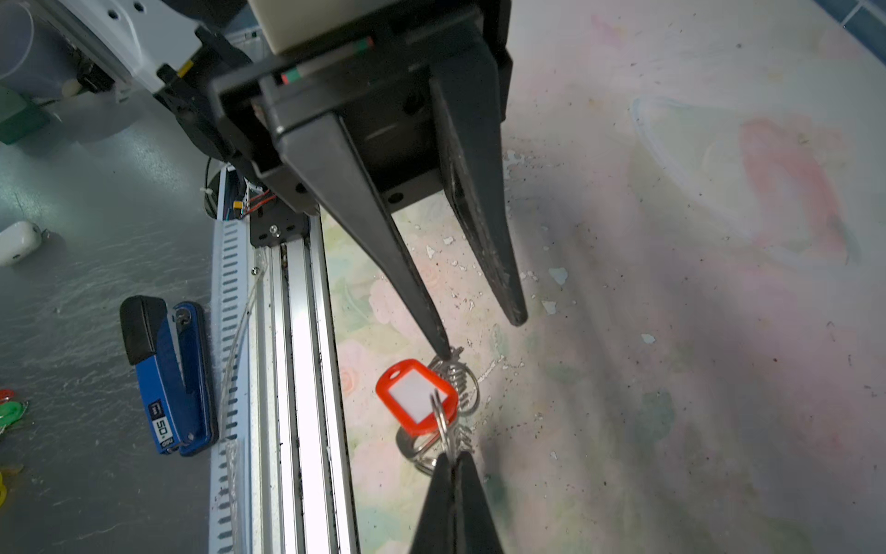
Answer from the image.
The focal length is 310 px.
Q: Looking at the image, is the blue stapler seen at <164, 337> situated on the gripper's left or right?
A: Left.
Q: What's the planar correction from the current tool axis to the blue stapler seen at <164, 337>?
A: 11.4 inches left, 3.7 inches down.
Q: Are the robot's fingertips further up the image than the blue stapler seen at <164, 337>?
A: No.
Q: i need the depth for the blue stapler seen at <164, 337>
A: 12.4 inches.
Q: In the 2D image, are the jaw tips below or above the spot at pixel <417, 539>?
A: Above.
